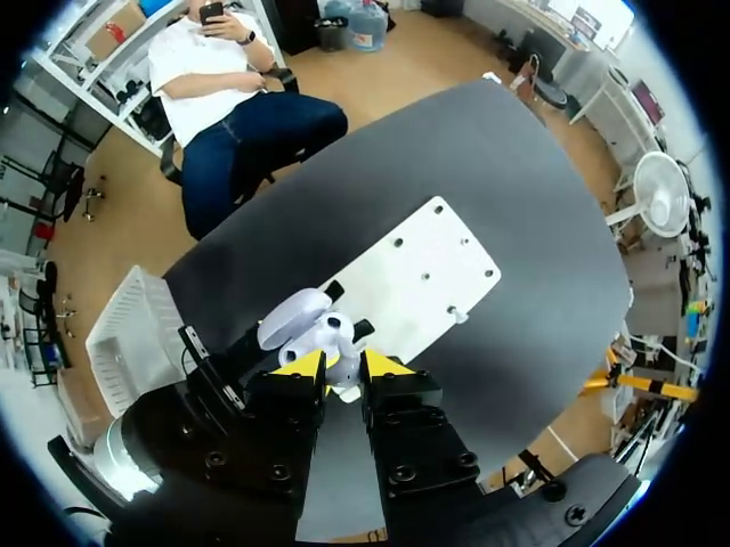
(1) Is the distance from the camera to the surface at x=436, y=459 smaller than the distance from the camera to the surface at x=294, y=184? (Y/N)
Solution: Y
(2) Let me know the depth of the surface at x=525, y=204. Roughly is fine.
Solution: roughly 33 centimetres
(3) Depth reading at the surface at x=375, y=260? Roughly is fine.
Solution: roughly 33 centimetres
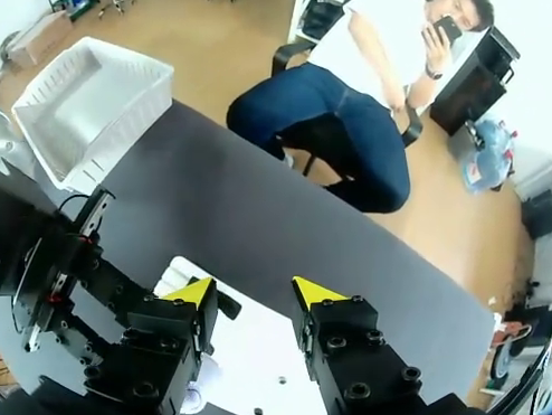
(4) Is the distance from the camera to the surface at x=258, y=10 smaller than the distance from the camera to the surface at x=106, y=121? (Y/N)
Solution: N
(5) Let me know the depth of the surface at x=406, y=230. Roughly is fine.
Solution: roughly 118 centimetres
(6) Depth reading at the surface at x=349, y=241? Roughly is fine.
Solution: roughly 33 centimetres
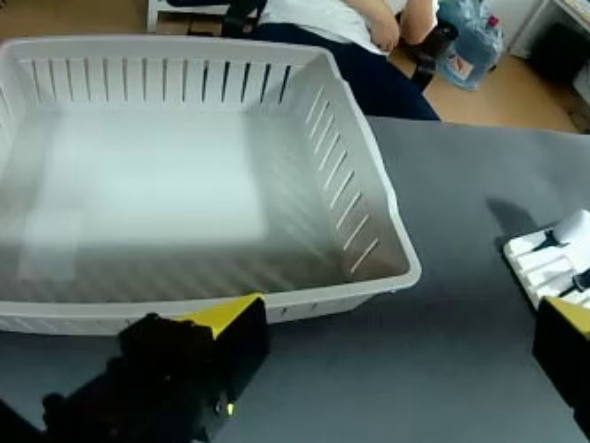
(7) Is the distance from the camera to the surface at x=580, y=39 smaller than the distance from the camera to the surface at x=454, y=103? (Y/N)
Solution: N
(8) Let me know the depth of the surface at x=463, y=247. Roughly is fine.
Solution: roughly 33 centimetres
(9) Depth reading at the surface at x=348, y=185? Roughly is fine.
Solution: roughly 29 centimetres
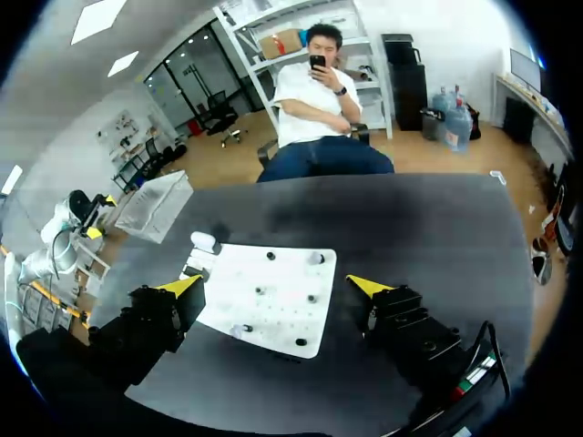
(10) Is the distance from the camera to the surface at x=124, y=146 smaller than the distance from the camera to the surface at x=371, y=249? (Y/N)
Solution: N
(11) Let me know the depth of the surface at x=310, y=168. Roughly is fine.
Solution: roughly 92 centimetres
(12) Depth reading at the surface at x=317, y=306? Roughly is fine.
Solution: roughly 23 centimetres
